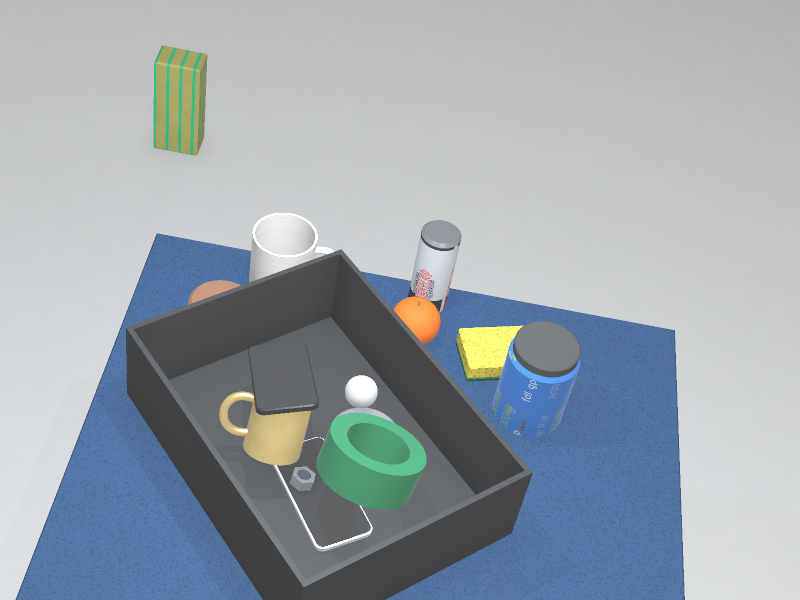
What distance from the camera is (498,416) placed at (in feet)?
5.403

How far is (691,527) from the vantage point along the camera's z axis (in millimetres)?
2531

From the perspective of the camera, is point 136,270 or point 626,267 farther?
point 626,267

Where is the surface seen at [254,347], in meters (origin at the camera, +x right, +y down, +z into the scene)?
(-0.176, 0.057, 1.576)

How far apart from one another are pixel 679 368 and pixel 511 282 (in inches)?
16.44

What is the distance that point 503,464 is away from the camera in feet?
4.890

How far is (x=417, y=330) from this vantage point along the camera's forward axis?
66.42 inches

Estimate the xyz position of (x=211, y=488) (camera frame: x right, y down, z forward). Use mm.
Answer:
(-210, 210, 1454)

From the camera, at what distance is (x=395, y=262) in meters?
2.935

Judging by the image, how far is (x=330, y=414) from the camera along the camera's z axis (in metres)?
1.624

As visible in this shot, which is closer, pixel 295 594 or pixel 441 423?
pixel 295 594

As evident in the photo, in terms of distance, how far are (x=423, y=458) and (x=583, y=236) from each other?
5.564 ft

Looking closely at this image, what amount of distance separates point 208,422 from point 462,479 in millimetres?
317

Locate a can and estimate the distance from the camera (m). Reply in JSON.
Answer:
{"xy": [435, 262], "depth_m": 1.696}

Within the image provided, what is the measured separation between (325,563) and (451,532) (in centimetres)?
15.2

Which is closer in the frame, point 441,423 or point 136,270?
point 441,423

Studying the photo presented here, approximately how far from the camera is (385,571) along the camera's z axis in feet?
4.603

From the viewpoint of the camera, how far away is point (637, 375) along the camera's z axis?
174.8 cm
